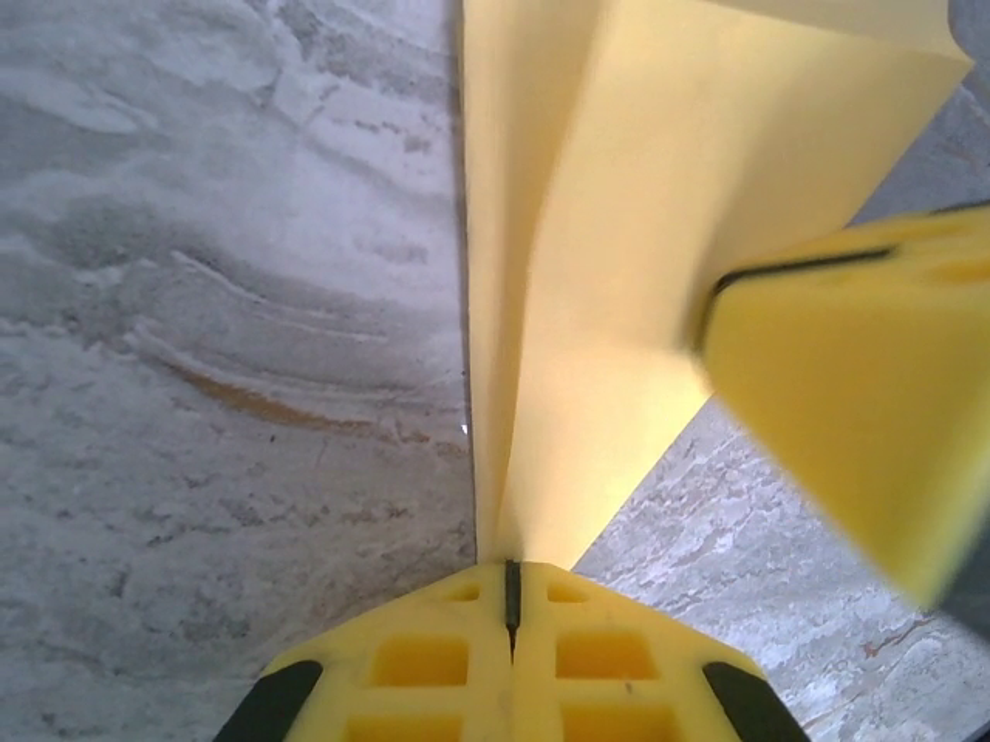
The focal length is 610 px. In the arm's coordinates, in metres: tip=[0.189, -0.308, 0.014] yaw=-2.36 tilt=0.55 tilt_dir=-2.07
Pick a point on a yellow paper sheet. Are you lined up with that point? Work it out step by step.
Yellow paper sheet: pixel (655, 142)
Going straight down, the gripper lands at: (502, 590)
Error right in the image ≈ 0.022 m
Error up in the image ≈ 0.066 m
Image right, in the arm's axes = (cos(yaw), sin(yaw)) = (cos(-2.36), sin(-2.36)) = (-0.710, -0.704)
Image up, in the arm's axes = (-sin(yaw), cos(yaw)) = (0.704, -0.710)
Move = error right × image right + error up × image up = 0.022 × (-0.710, -0.704) + 0.066 × (0.704, -0.710) = (0.031, -0.062) m
New position = tip + move = (0.189, -0.308) + (0.031, -0.062) = (0.220, -0.370) m
Length of the move = √(0.031² + (-0.062)²) = 0.069 m
Lined up (within 0.02 m)? 0.069 ≥ 0.02, so no
